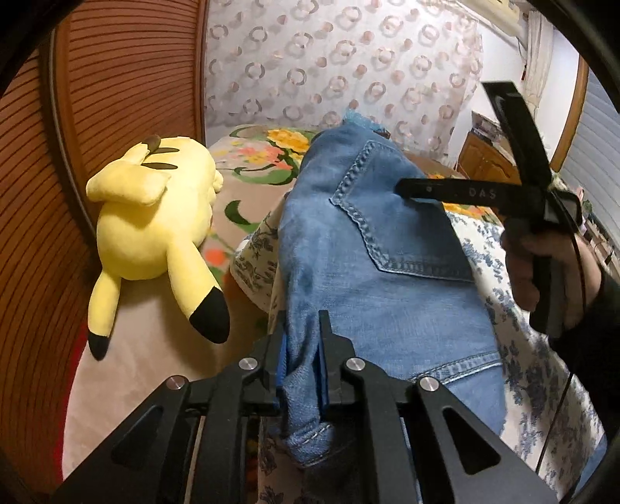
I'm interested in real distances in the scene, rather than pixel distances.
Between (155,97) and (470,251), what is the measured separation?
82.8 centimetres

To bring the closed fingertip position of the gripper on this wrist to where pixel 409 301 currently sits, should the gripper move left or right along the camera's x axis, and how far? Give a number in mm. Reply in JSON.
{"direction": "right", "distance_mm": 65}

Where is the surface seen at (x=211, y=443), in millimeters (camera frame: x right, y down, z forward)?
(-23, 46, 44)

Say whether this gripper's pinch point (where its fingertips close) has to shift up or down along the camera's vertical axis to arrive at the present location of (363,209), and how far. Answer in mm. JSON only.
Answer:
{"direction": "up", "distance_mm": 72}

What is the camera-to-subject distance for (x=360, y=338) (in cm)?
11.3

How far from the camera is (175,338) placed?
0.336 m

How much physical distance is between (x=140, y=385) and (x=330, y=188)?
383 mm

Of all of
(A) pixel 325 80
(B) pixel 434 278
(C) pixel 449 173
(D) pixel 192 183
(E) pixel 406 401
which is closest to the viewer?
(E) pixel 406 401

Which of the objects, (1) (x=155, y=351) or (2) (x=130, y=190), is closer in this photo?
(2) (x=130, y=190)

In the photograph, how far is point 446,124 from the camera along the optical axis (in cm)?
149.3

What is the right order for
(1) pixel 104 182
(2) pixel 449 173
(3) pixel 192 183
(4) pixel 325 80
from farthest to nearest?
(4) pixel 325 80 > (2) pixel 449 173 > (3) pixel 192 183 > (1) pixel 104 182

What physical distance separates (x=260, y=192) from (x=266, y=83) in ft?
4.473

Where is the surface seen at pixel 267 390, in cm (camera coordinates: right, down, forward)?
(-1.2, 4.3, 7.1)

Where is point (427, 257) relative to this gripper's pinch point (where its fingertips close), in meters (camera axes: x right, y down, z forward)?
(0.092, -0.037, 0.028)

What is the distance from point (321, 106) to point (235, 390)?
1897mm

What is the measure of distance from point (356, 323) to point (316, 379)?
1.72 inches

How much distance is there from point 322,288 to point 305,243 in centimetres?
2.8

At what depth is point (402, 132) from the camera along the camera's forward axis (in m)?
1.613

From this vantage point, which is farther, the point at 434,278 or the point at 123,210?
the point at 123,210

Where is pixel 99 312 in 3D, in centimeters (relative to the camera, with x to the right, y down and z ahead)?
(-33.7, 8.7, 28.3)

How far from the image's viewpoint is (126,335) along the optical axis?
314mm

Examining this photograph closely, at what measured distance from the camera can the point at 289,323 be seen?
10.5 cm

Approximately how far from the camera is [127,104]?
37.7cm

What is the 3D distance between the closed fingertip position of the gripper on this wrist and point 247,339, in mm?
261

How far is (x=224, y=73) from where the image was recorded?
1.313 metres

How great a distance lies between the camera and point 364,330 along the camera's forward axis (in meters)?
0.117

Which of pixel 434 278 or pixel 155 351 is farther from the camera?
pixel 155 351
